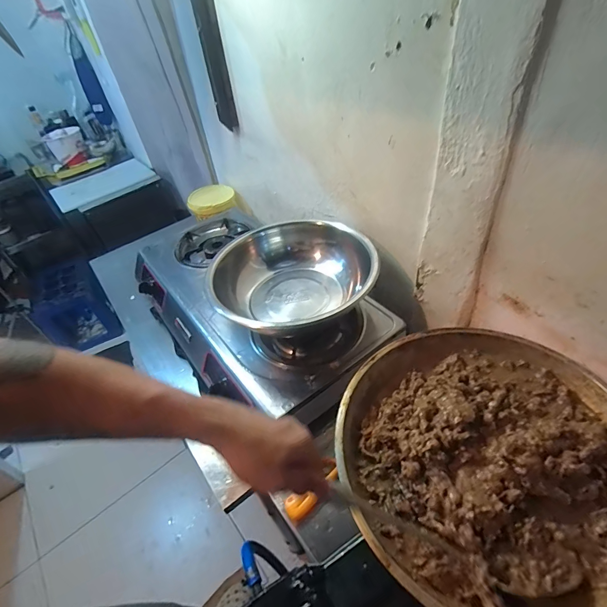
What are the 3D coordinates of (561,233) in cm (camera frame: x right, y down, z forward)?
(34.5, -9.4, 48.0)

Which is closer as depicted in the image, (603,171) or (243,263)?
(603,171)

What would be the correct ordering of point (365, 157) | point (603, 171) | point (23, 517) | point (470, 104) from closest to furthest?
point (603, 171), point (470, 104), point (365, 157), point (23, 517)

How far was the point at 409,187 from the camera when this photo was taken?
63.3 cm

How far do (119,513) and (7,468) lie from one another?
1.756 feet

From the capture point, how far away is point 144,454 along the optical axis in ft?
5.087

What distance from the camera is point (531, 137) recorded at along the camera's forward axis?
0.444 meters

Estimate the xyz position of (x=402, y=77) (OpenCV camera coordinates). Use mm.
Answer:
(152, -346, 549)

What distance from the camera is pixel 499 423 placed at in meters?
0.464

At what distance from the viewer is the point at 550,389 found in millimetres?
497

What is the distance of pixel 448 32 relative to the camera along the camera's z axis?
47.0 cm

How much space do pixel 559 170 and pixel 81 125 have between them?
2206mm

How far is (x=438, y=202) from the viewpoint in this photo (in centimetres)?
59.2

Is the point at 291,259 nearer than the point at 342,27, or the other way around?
the point at 342,27

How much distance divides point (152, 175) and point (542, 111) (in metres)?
1.748

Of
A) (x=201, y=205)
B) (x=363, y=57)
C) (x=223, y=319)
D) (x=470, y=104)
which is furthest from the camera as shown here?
(x=201, y=205)

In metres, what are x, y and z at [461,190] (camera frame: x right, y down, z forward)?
(0.241, -0.172, 0.547)

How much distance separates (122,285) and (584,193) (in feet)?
3.611

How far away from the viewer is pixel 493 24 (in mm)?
412

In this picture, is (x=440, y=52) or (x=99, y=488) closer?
(x=440, y=52)

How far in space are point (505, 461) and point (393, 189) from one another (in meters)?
0.474

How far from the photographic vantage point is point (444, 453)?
1.477ft

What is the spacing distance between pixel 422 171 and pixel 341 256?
22.4 centimetres
